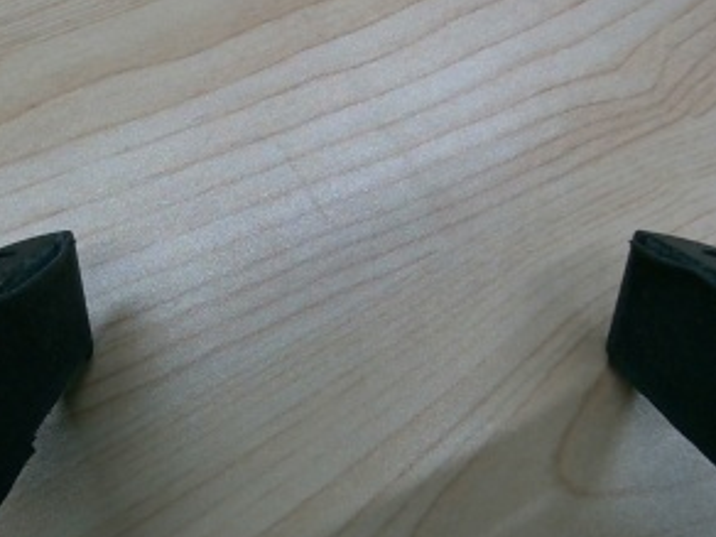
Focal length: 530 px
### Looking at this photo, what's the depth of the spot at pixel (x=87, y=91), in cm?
11.1

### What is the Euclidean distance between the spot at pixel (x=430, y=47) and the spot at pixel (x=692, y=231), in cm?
6.7

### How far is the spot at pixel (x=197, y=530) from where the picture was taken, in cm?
8.2

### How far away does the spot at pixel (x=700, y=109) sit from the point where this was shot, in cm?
12.3

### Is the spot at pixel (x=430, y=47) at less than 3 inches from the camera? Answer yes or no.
no

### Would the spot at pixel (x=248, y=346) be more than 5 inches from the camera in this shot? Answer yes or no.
no

